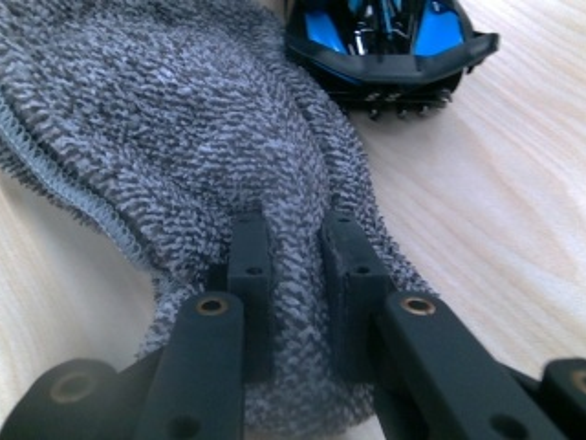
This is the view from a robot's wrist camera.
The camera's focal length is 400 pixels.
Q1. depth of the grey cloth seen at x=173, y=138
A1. 9.4 cm, roughly.

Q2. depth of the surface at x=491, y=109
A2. 16.4 cm, roughly.

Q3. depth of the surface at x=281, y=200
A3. 9.4 cm, roughly.

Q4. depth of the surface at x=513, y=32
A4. 18.7 cm, roughly.

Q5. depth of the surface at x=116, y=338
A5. 11.3 cm, roughly.

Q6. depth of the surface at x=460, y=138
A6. 15.6 cm, roughly.

